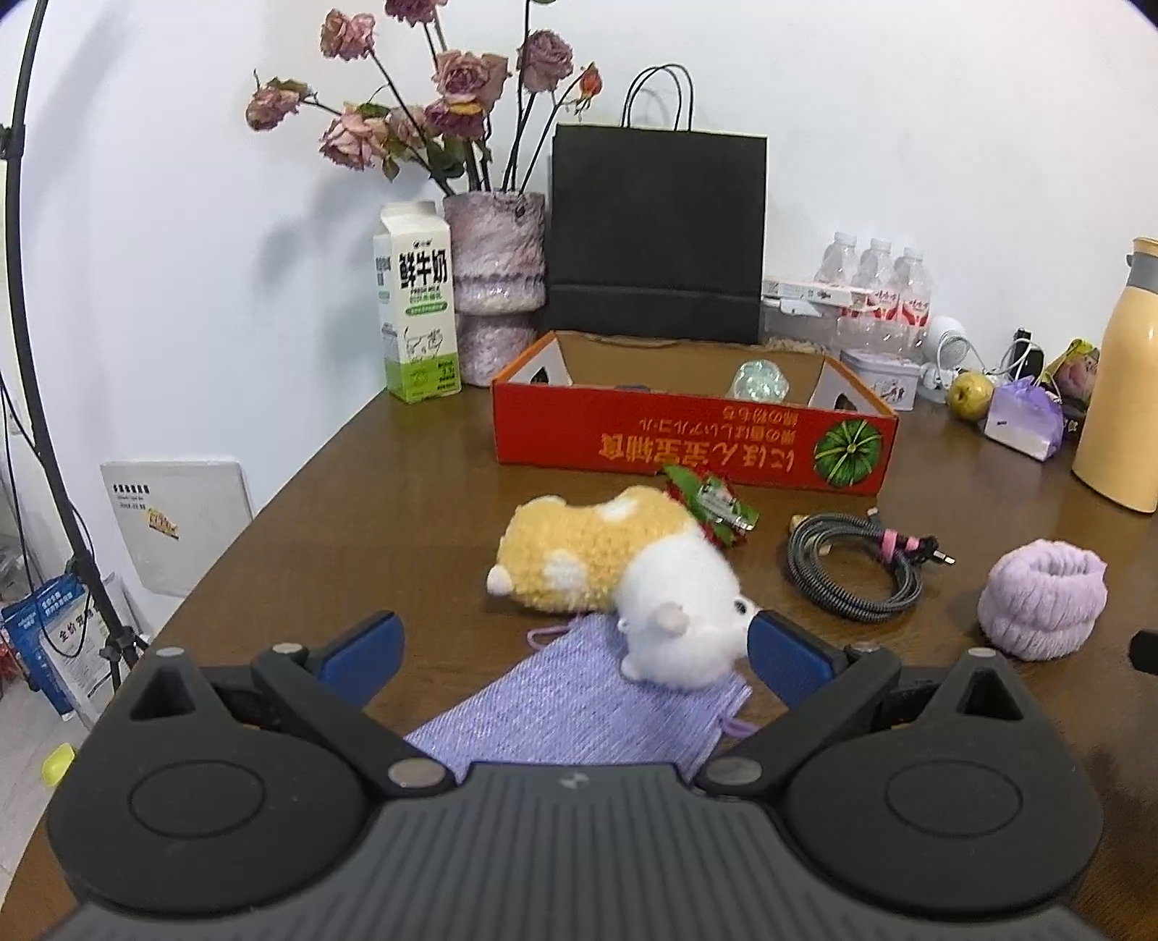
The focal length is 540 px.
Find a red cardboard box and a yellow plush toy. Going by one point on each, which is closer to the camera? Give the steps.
Red cardboard box: pixel (569, 406), depth ≈ 41.6 cm
Yellow plush toy: pixel (564, 556), depth ≈ 25.4 cm
Compare the depths: 25.4 < 41.6
Closer to the camera: yellow plush toy
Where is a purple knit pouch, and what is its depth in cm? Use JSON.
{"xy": [564, 707], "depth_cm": 21.7}
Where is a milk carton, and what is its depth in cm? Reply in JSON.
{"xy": [412, 252], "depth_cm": 54.2}
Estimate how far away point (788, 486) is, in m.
0.415
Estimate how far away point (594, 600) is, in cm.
26.1
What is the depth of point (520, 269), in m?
0.595
